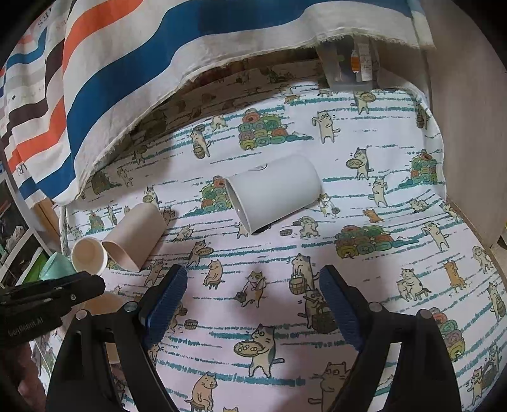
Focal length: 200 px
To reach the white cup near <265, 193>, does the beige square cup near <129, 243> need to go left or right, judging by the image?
right
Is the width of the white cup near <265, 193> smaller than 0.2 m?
yes
